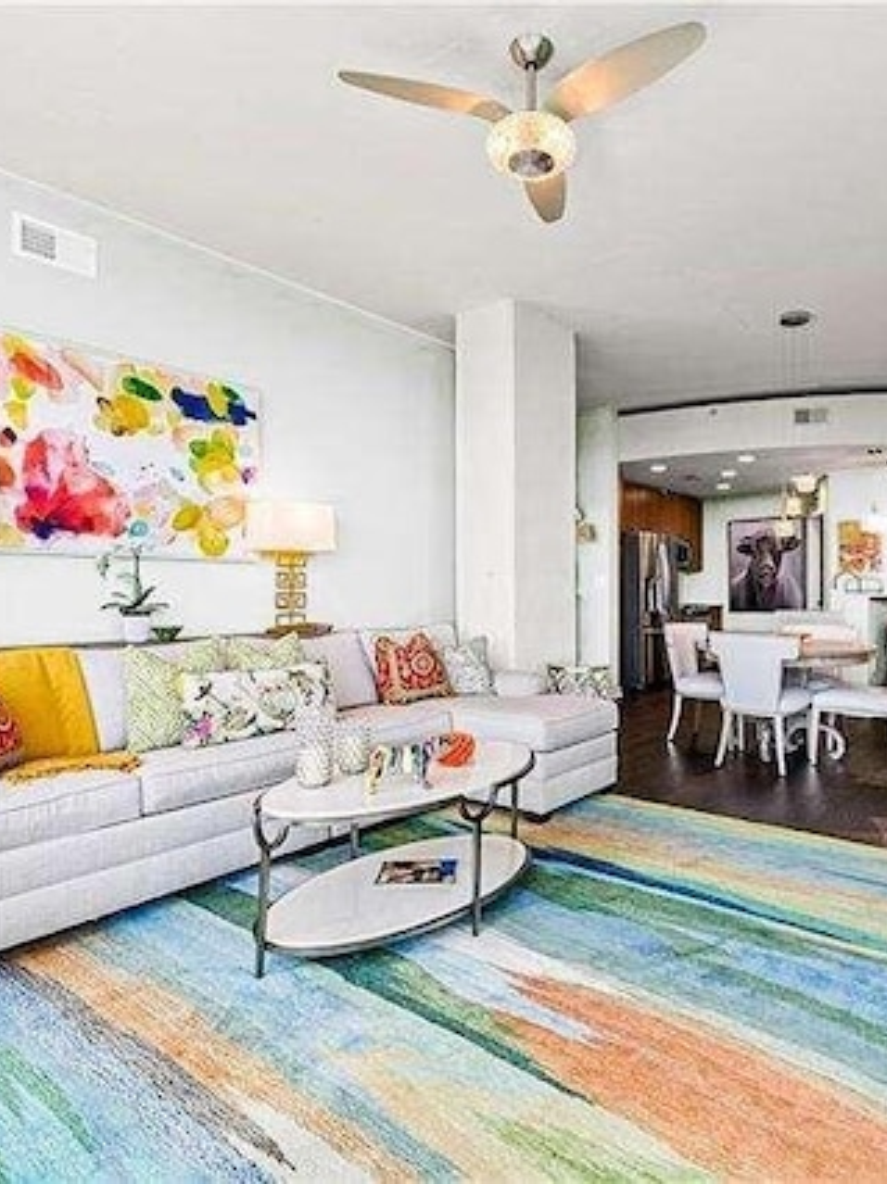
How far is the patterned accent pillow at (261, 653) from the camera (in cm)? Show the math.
Endpoints: (227, 654), (304, 650)
Real size ≈ 36.1 cm
Size in the image = √((304 - 227)² + (654 - 650)²) = 77 px
Focal length ≈ 780 px
Distance = focal length × real size / size in the image = 780 × 36.1 / 77 = 365.7 cm
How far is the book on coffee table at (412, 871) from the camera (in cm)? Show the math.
Endpoints: (377, 872), (457, 870)
Real size ≈ 28.9 cm
Size in the image = √((457 - 377)² + (872 - 870)²) = 80 px
Distance = focal length × real size / size in the image = 780 × 28.9 / 80 = 281.8 cm
